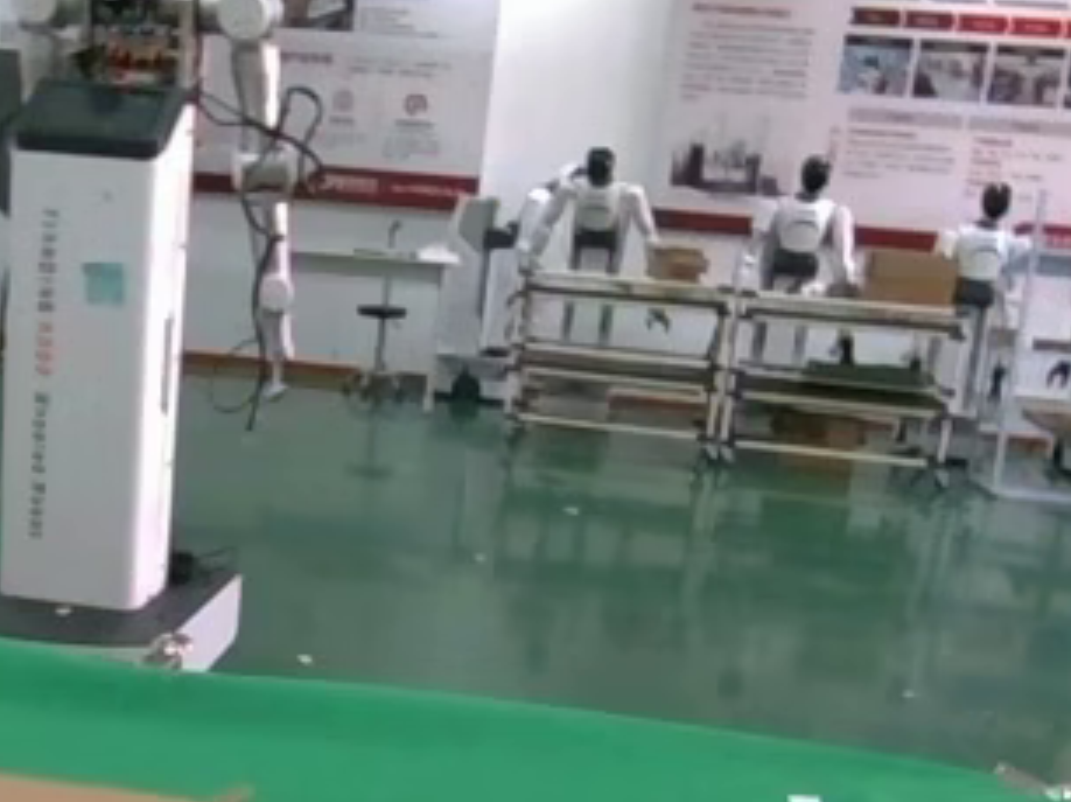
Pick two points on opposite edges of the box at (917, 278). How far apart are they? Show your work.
True size ~ 36.9 cm
Opposite edges: (867, 272), (954, 283)
Size in the image = sqrt((954 - 867)**2 + (283 - 272)**2) = 88 px
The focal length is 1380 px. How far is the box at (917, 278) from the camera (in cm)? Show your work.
Distance from the camera = focal length * true size / size in the image = 1380 * 36.9 / 88 = 578.7 cm
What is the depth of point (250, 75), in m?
2.640
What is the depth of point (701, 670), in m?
3.412
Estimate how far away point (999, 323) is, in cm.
597.0
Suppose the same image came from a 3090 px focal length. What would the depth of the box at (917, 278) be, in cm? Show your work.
Distance from the camera = focal length * true size / size in the image = 3090 * 36.9 / 88 = 1295.7 cm
